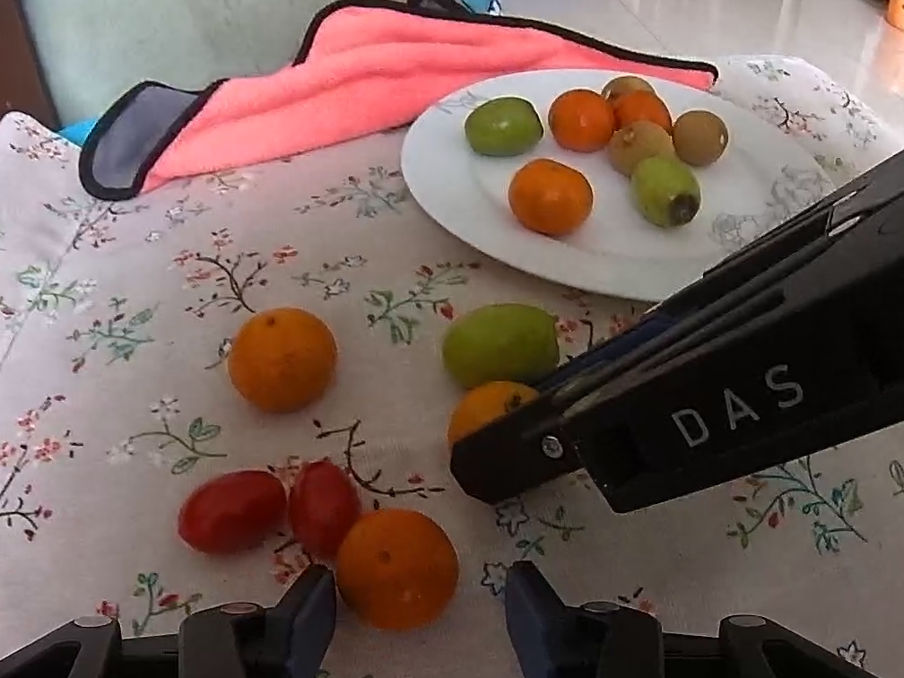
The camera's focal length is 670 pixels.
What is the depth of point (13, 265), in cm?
26.0
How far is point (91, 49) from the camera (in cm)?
37.0
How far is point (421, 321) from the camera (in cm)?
22.9
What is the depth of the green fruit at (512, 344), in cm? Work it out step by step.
Real size ≈ 3.5 cm
Opposite edges: (442, 349), (556, 341)
Apparent size = √((556 − 442)² + (349 − 341)²) = 114 px
Distance from the camera = focal length × real size ÷ apparent size = 670 × 3.5 ÷ 114 = 20.6 cm
